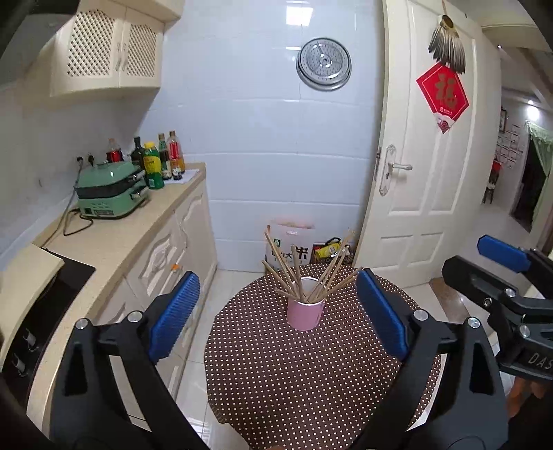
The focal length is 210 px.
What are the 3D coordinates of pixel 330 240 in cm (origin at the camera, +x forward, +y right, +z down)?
(134.5, 34.3, 16.8)

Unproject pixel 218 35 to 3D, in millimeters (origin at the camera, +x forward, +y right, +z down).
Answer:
(791, -309, -930)

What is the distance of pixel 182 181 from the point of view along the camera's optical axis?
101.7 cm

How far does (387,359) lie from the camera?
1.134ft

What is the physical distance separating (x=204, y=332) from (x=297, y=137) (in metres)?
1.217

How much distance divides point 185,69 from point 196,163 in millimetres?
564

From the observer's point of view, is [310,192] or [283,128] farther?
[310,192]

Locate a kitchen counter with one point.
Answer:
(114,239)

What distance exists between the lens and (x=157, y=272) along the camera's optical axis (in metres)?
0.693

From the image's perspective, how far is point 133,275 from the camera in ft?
1.781

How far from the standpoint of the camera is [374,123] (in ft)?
3.285

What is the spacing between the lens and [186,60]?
856 millimetres

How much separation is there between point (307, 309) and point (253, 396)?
0.214 meters

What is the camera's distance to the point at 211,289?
1367mm

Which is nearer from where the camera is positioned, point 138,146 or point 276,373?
point 276,373

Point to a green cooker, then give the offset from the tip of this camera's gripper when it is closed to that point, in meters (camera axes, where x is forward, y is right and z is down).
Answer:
[112, 192], offset (0.486, -0.613, -0.114)

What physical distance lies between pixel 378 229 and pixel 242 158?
83.7 centimetres

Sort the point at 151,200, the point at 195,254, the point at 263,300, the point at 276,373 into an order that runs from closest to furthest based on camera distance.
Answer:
the point at 276,373, the point at 263,300, the point at 151,200, the point at 195,254

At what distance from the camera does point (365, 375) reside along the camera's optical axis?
0.324 m
